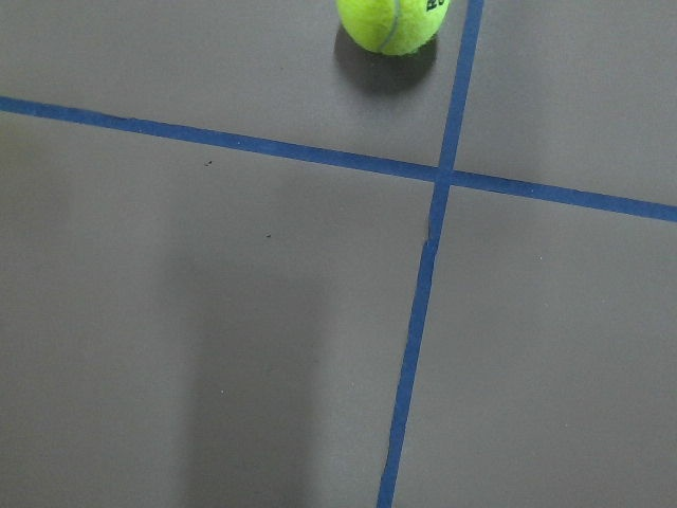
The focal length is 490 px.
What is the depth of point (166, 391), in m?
0.341
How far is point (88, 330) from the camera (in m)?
0.343
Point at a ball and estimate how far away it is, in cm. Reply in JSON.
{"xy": [388, 26], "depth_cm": 27.8}
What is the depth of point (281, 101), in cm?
33.3
